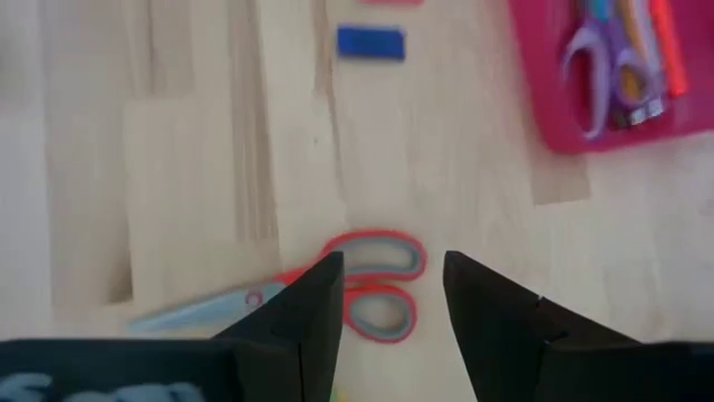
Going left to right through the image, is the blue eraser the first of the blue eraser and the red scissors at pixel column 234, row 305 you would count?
no
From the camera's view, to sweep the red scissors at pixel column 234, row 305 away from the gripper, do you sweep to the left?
yes
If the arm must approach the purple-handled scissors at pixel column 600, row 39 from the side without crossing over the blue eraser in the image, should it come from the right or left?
right
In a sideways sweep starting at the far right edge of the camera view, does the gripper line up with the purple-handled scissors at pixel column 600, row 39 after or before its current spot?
before
